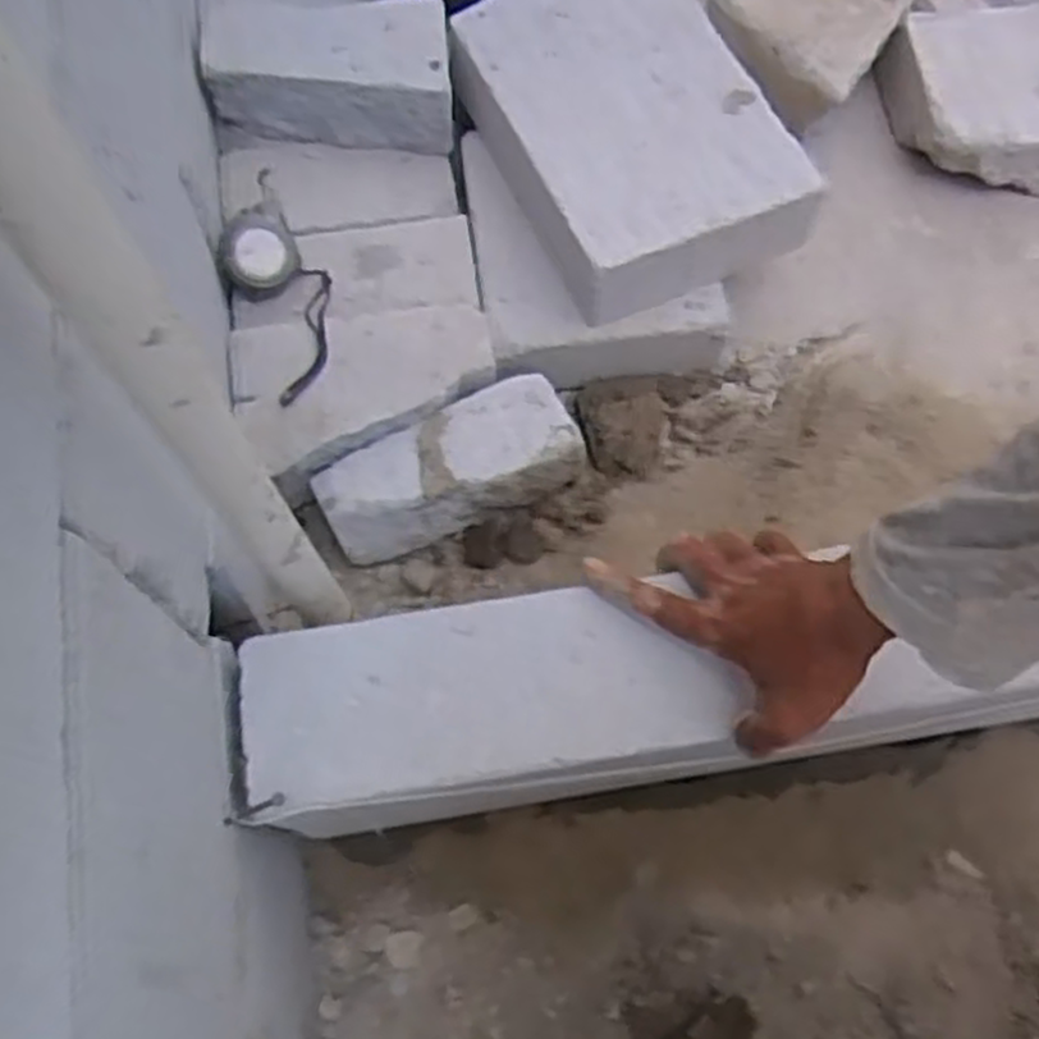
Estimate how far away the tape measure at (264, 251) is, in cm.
77.9
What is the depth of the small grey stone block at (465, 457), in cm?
76.8
